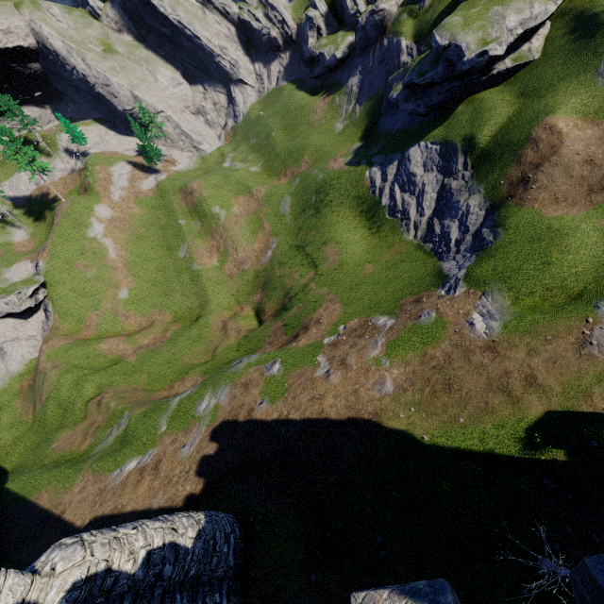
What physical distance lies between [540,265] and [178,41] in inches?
3151

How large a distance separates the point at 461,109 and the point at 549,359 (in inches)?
1214

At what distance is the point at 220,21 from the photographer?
2516 inches

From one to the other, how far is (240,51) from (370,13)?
104ft

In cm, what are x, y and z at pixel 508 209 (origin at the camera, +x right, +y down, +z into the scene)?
(1822, -821, 2669)

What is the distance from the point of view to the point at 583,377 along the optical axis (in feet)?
51.1

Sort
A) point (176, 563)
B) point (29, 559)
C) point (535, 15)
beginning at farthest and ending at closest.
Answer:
point (535, 15) → point (29, 559) → point (176, 563)

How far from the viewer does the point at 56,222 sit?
5269 centimetres

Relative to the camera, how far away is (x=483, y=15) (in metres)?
30.7

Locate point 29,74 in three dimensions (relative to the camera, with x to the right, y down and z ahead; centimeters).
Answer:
(-5705, -4776, 6328)

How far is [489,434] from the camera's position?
15930mm

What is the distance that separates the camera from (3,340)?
42125 millimetres

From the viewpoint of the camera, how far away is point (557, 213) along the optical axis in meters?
23.4

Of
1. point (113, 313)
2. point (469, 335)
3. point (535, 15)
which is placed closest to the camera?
point (469, 335)

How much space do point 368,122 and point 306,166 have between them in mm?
12051

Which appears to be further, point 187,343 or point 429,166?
point 187,343

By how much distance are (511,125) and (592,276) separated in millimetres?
18547

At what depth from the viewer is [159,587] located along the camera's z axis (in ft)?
36.7

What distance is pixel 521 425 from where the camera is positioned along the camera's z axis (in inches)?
608

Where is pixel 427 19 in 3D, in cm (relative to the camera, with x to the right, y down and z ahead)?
(1735, -3893, 4159)

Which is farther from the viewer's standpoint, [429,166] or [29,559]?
[429,166]

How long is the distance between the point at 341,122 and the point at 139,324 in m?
47.8

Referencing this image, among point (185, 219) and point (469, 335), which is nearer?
point (469, 335)
